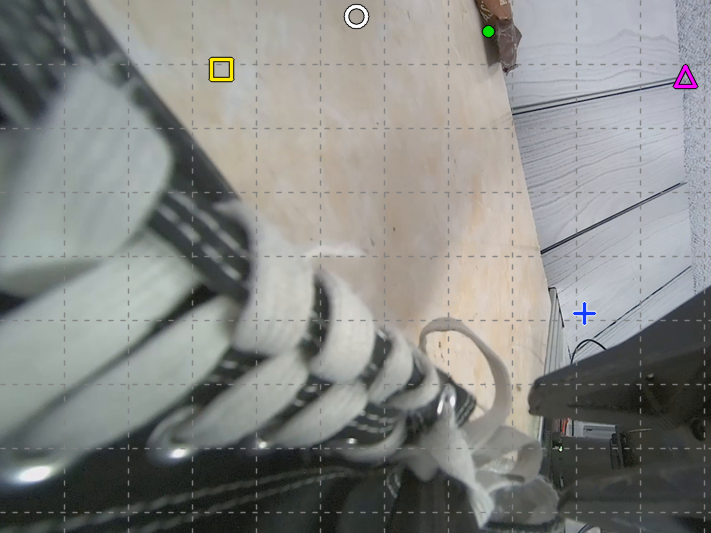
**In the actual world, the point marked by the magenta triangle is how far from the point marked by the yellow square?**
roughly 0.565 metres

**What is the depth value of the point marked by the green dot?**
roughly 0.382 metres

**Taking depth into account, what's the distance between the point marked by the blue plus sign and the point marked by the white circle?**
roughly 0.602 metres

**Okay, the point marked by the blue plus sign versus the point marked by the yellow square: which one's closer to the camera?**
the point marked by the yellow square

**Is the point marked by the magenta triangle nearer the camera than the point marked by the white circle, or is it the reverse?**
the point marked by the white circle

